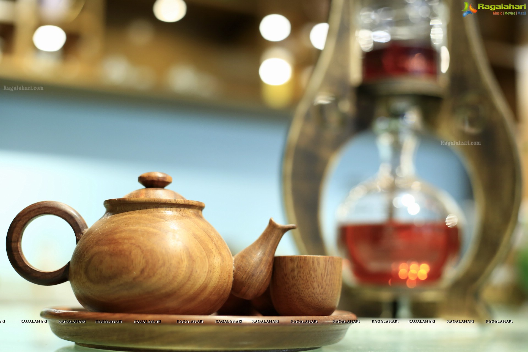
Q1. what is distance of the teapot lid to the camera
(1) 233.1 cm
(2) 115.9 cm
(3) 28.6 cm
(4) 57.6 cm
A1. 4

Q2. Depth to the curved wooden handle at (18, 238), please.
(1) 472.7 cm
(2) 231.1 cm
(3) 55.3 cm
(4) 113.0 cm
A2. 3

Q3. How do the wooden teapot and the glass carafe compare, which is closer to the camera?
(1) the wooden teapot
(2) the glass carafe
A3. 1

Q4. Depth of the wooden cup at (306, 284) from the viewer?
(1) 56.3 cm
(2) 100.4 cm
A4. 1

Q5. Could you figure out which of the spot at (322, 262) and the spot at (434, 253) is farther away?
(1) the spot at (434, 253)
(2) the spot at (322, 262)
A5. 1

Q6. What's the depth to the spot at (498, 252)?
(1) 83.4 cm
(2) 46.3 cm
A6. 1

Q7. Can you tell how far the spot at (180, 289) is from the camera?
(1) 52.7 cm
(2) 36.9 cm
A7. 1

